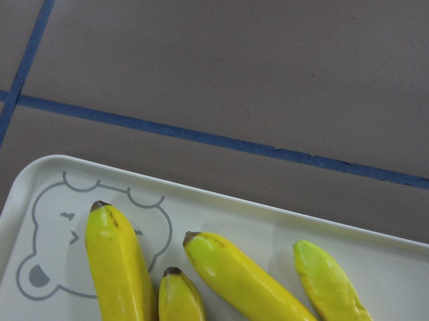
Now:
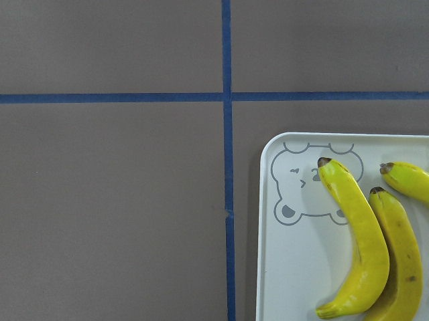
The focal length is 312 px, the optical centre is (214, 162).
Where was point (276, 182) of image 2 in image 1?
[35, 226]
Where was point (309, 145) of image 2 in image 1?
[99, 184]
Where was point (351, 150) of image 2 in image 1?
[158, 205]
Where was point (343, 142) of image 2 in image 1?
[149, 191]
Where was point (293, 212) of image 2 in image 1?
[47, 280]
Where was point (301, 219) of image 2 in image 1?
[55, 295]
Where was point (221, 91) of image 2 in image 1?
[7, 90]
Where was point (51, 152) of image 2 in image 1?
out of view
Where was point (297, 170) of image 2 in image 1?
[71, 216]
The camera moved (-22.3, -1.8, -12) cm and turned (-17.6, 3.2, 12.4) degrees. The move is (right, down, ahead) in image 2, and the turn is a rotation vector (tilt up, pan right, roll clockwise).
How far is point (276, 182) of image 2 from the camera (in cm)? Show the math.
In image 1: (35, 226)
Lens distortion: small
Corrected for the turn = (35, 226) rotated by (17.6, -3.2, -12.4) degrees = (26, 169)
Parallax in x = 26 − 276 = -250 px
Pixels from centre = 26 − 214 = -188 px
Depth = (focal length × move right − pixels from centre × move ahead) / parallax = (312 × (-22.3) − (-188) × (-12)) / (-250) = (-6957.6 − 2256) / (-250) = -9213.6 / (-250) = 36.9 cm
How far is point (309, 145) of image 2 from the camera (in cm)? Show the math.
In image 1: (99, 184)
Lens distortion: small
Corrected for the turn = (99, 184) rotated by (17.6, -3.2, -12.4) degrees = (74, 114)
Parallax in x = 74 − 309 = -235 px
Pixels from centre = 74 − 214 = -140 px
Depth = (focal length × move right − pixels from centre × move ahead) / parallax = (312 × (-22.3) − (-140) × (-12)) / (-235) = (-6957.6 − 1680) / (-235) = -8637.6 / (-235) = 36.8 cm
